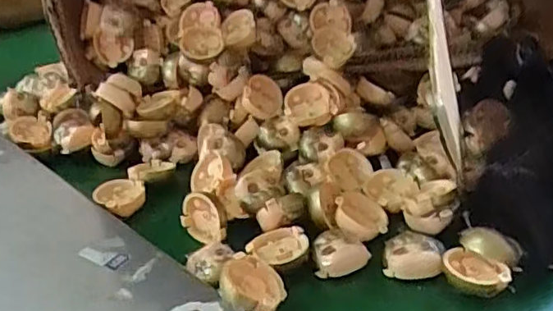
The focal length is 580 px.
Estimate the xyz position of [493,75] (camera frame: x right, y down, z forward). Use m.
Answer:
(0.225, -0.083, 0.600)

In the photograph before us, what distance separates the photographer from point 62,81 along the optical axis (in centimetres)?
77.0

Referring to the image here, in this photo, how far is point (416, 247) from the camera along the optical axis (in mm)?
476

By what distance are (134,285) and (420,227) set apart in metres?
0.245

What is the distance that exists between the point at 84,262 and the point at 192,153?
203 mm

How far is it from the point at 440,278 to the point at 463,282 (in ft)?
0.085

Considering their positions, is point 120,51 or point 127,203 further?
point 120,51

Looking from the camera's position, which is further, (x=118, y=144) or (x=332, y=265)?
(x=118, y=144)

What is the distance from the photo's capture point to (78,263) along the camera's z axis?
0.478m

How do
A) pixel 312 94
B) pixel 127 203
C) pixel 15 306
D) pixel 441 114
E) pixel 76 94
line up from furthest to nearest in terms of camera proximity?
pixel 76 94 → pixel 312 94 → pixel 127 203 → pixel 15 306 → pixel 441 114

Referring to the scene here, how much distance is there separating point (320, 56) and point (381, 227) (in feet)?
0.775

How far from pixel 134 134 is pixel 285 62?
0.192 metres

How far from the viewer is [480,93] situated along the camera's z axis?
2.036 feet

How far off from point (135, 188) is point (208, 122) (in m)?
0.109

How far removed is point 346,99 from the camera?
64.0 centimetres

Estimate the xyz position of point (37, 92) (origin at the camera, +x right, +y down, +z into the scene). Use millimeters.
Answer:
(-324, -85, 784)

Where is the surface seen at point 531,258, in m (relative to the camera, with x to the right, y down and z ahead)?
(0.205, 0.083, 0.466)

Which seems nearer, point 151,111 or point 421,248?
point 421,248

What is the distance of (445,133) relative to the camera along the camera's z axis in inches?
16.58

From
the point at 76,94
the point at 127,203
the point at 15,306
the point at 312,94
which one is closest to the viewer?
the point at 15,306

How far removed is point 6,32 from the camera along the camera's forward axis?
109.1 centimetres

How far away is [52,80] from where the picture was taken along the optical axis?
786mm

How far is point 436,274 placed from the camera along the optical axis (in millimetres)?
470
